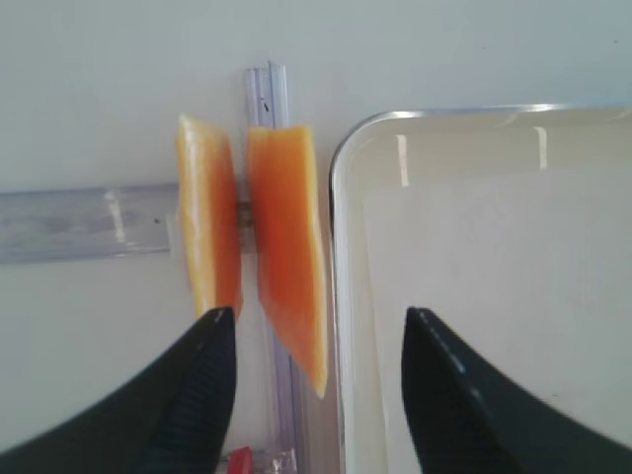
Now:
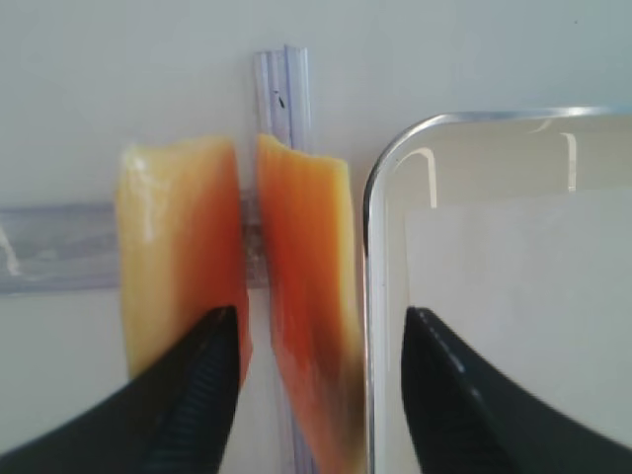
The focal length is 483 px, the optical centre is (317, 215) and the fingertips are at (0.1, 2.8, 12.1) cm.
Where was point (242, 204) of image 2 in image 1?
[236, 186]
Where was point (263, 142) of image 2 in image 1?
[252, 132]
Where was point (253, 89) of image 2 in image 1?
[244, 96]
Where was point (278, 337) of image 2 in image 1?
[265, 291]
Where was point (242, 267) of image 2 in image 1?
[236, 236]
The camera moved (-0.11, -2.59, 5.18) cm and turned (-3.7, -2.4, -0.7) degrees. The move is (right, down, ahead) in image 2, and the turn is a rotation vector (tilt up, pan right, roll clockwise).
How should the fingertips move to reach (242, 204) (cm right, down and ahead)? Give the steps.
Match in image 1: (236, 186)
Lens distortion: small
Corrected for the turn = (236, 186) rotated by (3.7, 2.4, 0.7) degrees = (257, 154)
Parallax in y = 154 - 204 = -50 px
Pixels from centre = 154 - 215 = -61 px
Depth = (focal length * move down - pixels from centre * move ahead) / parallax = (483 * (-2.59) - (-61) * 5.18) / (-50) = (-1250.97 - (-315.98)) / (-50) = -934.99 / (-50) = 18.7 cm
Right of the camera = (x - centre x) * depth / focal length = (242 - 317) * 18.7 / 483 = -2.9 cm
Down from the camera = (y - centre y) * depth / focal length = (204 - 215) * 18.7 / 483 = -0.4 cm
From the fingertips = (right, down, depth) - fingertips = (-2.9, -0.4, 18.7) - (0.1, 2.8, 12.1) = (-3.0, -3.2, 6.6) cm
Is that point where the fingertips would close? no
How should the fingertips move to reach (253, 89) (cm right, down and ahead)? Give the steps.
Match in image 1: (244, 96)
Lens distortion: small
Corrected for the turn = (244, 96) rotated by (3.7, 2.4, 0.7) degrees = (265, 62)
Parallax in y = 62 - 89 = -27 px
Pixels from centre = 62 - 215 = -153 px
Depth = (focal length * move down - pixels from centre * move ahead) / parallax = (483 * (-2.59) - (-153) * 5.18) / (-27) = (-1250.97 - (-792.54)) / (-27) = -458.43 / (-27) = 17.0 cm
Right of the camera = (x - centre x) * depth / focal length = (253 - 317) * 17.0 / 483 = -2.3 cm
Down from the camera = (y - centre y) * depth / focal length = (89 - 215) * 17.0 / 483 = -4.4 cm
From the fingertips = (right, down, depth) - fingertips = (-2.3, -4.4, 17.0) - (0.1, 2.8, 12.1) = (-2.4, -7.2, 4.9) cm
Is that point where the fingertips would close? no
